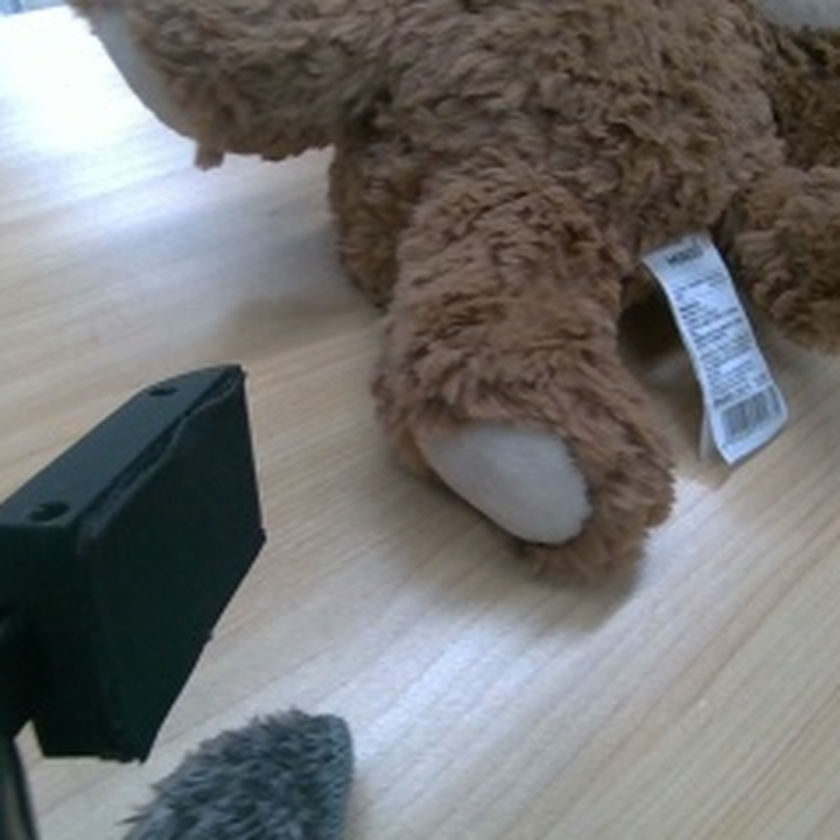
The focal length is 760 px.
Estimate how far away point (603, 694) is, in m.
0.195
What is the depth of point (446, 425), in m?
0.198
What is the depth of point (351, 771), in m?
0.169
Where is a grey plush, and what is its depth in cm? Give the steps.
Pixel: (246, 785)
Endpoints: (169, 775), (351, 775)
Size in the image = 351 − 169 = 182 px
Real size ≈ 3.7 cm
Distance from the camera = focal length × real size ÷ size in the image = 760 × 3.7 ÷ 182 = 15.5 cm
